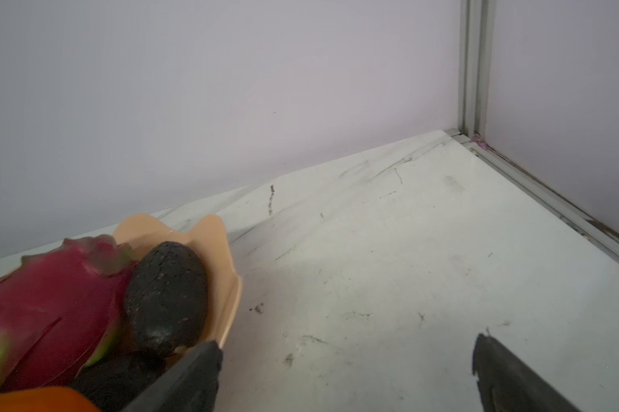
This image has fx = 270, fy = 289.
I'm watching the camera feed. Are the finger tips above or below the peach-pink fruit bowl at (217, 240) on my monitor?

below

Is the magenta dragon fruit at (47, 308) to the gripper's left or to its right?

left

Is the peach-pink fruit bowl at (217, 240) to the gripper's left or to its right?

left

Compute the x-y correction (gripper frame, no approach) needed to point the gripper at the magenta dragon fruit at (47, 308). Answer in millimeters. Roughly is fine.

190 millimetres left, then 45 millimetres down

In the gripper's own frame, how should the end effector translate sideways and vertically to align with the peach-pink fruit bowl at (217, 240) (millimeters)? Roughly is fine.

109 millimetres left, then 42 millimetres down

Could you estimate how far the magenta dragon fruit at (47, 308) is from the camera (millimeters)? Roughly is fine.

171 millimetres

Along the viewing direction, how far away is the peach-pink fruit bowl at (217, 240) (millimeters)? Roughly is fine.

230 millimetres

